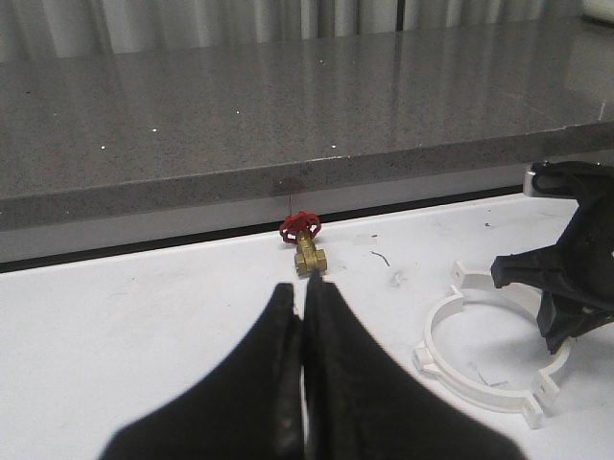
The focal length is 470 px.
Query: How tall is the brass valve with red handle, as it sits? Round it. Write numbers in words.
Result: four centimetres
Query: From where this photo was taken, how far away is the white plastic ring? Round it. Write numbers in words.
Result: thirty-eight centimetres
